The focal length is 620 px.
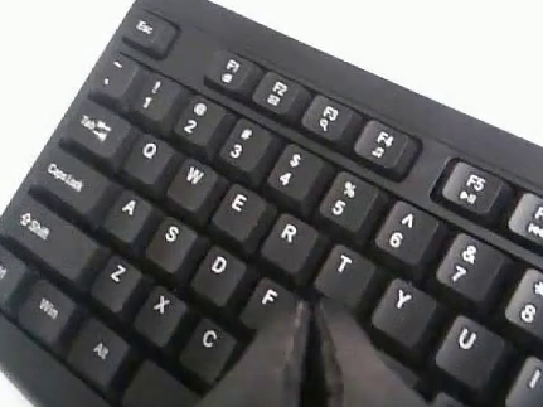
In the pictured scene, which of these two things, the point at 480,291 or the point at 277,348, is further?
the point at 480,291

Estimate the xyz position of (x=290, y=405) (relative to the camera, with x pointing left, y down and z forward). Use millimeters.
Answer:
(-2, 25, 78)

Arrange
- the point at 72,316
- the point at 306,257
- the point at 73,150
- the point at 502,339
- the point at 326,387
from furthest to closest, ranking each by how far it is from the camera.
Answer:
1. the point at 73,150
2. the point at 72,316
3. the point at 306,257
4. the point at 502,339
5. the point at 326,387

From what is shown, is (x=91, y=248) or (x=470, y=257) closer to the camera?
(x=470, y=257)

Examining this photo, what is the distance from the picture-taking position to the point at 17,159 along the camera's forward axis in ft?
0.818

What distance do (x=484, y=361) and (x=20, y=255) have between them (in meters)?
0.155

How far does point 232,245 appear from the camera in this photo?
190 millimetres

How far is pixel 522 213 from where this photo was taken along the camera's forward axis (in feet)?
0.529

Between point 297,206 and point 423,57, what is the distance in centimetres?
7.0

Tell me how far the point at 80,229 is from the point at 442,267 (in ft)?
0.390

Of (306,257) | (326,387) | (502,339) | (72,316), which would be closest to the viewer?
(326,387)

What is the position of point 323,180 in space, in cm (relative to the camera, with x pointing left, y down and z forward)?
(-1.5, -0.7, 18.4)

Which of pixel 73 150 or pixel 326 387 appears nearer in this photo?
pixel 326 387

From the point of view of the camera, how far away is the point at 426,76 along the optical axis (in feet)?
0.672

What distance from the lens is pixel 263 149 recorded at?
19.2cm

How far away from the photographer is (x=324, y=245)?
0.180 metres

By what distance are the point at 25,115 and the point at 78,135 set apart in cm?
4.9

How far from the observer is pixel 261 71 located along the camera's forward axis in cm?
20.3

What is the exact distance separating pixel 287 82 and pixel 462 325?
0.090 m

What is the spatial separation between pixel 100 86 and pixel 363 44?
3.66 inches

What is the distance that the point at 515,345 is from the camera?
0.156 metres

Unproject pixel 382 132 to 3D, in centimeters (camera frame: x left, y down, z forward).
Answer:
(-3.2, -2.1, 18.0)

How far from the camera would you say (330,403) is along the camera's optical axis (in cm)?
8.0
